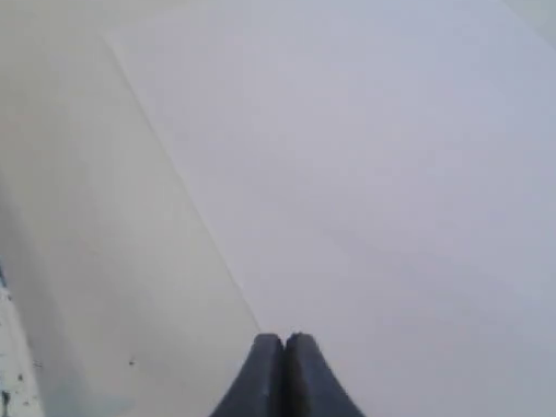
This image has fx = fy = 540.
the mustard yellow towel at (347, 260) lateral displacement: not found
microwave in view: no
